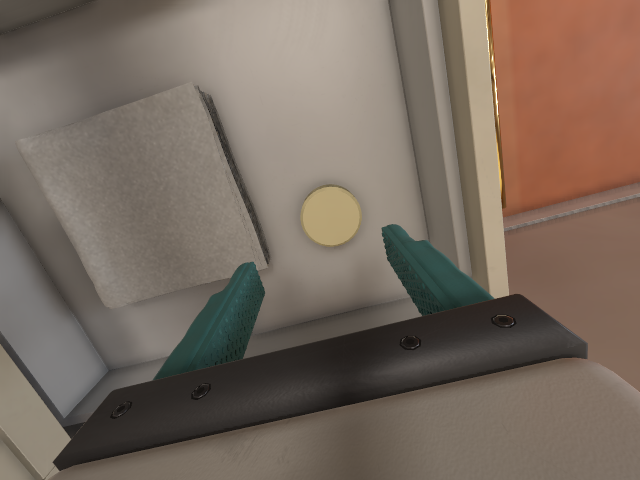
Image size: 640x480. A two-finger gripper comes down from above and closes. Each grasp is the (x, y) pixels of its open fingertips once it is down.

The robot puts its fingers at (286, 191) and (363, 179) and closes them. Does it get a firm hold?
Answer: No

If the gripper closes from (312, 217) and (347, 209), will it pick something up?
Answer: No

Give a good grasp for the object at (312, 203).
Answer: [[293, 220], [367, 206]]

